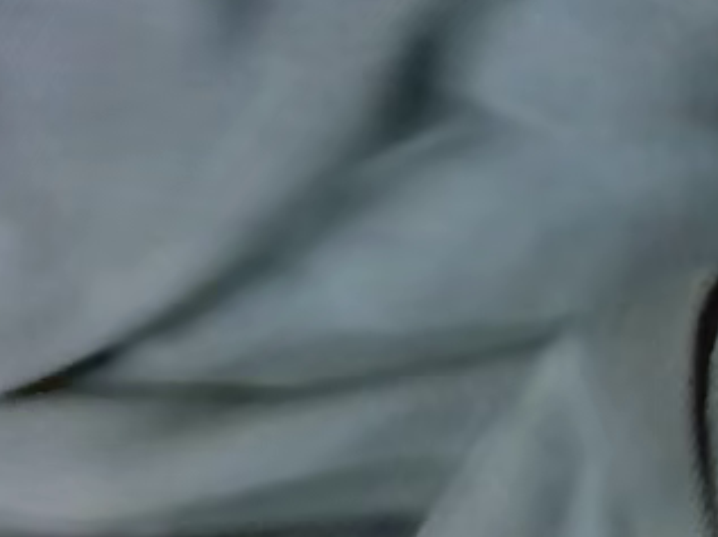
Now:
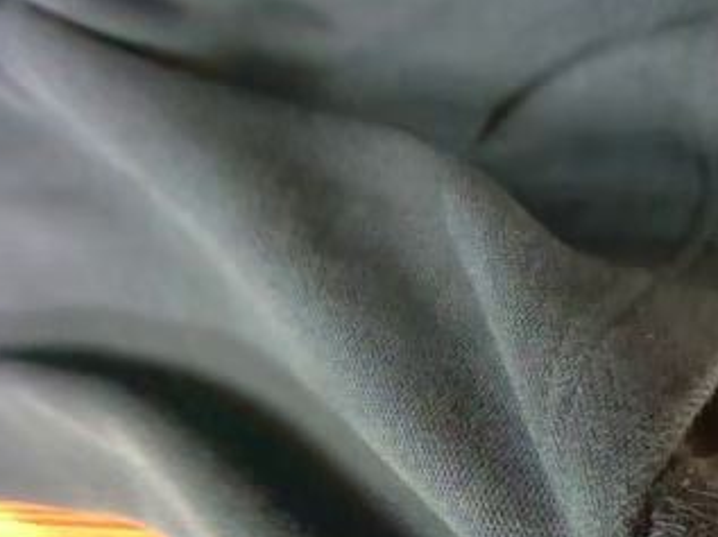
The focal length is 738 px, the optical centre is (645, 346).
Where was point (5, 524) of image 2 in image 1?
out of view
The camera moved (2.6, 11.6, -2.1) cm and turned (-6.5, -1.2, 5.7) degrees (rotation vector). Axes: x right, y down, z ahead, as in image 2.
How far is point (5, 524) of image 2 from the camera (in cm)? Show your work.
Same point in image 1: out of view, so can't triangulate
Depth ≈ 36.8 cm
